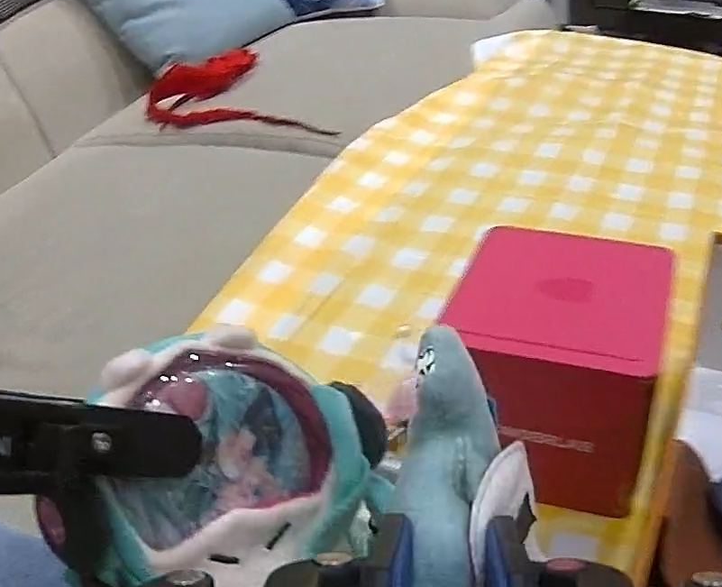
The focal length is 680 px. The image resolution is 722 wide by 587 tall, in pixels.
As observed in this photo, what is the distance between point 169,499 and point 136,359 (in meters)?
0.040

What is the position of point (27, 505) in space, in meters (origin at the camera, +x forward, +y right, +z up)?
(0.447, -0.256, -0.149)

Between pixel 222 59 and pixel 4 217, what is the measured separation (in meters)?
0.480

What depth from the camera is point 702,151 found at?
2.309ft

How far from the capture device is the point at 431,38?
1.237 metres

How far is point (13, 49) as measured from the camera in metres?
1.071

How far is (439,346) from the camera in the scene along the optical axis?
6.48 inches

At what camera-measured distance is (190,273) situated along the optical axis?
658mm

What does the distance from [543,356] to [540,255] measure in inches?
3.38

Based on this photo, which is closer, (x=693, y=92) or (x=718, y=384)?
(x=718, y=384)

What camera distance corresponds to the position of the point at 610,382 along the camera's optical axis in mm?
296

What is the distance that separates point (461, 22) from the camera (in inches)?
52.14

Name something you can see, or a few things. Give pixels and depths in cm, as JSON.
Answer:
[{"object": "teal dino plush", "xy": [442, 478], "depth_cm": 15.3}]

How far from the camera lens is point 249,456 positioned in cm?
19.0

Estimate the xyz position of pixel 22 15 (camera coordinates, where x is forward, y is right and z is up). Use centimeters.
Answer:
(110.2, -65.6, 54.1)

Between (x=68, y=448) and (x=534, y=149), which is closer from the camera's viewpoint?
(x=68, y=448)

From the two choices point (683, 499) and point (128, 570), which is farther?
point (683, 499)

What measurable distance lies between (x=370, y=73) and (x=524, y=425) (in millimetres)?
866
